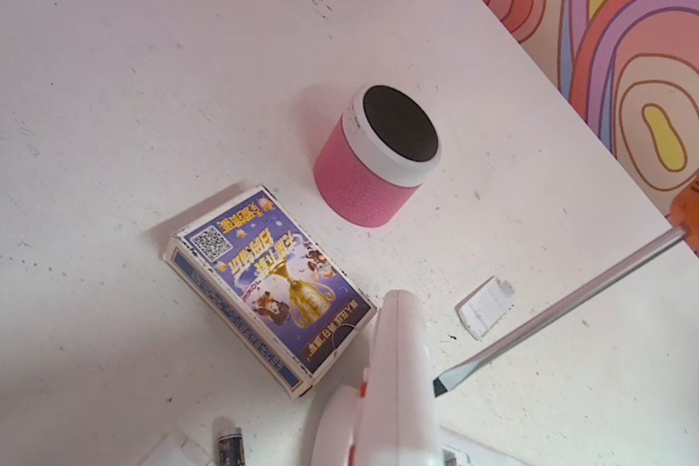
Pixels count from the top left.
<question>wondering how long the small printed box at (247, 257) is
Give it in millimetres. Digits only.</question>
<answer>87</answer>
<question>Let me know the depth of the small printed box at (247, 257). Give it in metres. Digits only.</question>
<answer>0.223</answer>
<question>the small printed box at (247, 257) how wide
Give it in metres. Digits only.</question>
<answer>0.059</answer>
